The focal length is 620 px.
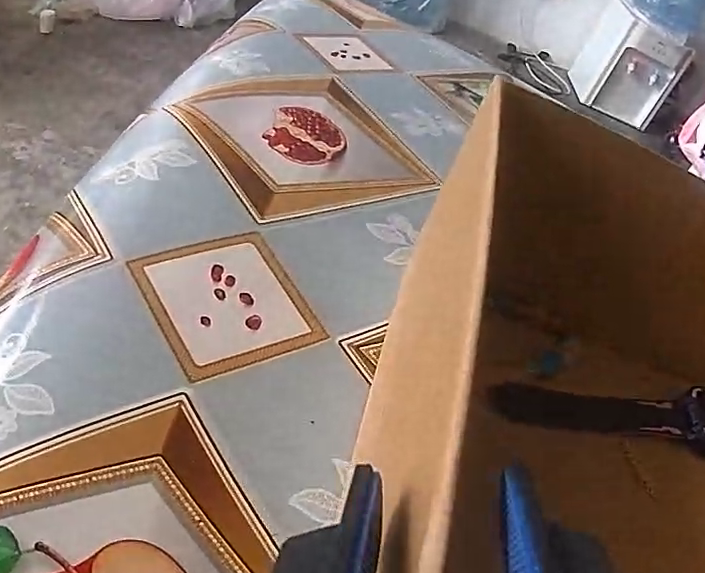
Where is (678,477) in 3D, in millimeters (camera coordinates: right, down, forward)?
(160, 93, 262)

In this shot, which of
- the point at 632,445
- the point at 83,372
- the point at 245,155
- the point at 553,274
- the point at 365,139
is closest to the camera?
the point at 83,372

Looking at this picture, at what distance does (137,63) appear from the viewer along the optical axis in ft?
4.19

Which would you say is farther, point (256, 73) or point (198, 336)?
point (256, 73)

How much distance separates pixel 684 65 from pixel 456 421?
2.04 metres

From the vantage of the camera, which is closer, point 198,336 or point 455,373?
point 455,373

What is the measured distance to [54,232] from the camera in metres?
0.27

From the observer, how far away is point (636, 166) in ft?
0.82

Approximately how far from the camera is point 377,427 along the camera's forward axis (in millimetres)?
197

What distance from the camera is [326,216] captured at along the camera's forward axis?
12.59 inches

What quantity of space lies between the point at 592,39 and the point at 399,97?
5.785 ft

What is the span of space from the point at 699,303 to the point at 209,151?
0.27 metres

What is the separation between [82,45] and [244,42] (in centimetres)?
106.9

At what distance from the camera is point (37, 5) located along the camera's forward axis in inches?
52.46

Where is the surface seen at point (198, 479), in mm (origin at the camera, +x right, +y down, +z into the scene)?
(-55, 66, 202)

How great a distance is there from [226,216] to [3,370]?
0.430 feet

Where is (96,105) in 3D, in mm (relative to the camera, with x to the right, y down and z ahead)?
(-523, -369, 1133)

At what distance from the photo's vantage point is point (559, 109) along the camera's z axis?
0.24 m

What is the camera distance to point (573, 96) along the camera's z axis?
6.161 feet

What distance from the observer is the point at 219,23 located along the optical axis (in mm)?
1510

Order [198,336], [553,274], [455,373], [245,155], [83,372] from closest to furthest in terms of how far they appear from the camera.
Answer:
[455,373], [83,372], [198,336], [553,274], [245,155]

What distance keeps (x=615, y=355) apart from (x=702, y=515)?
0.325 ft

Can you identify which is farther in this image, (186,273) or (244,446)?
(186,273)
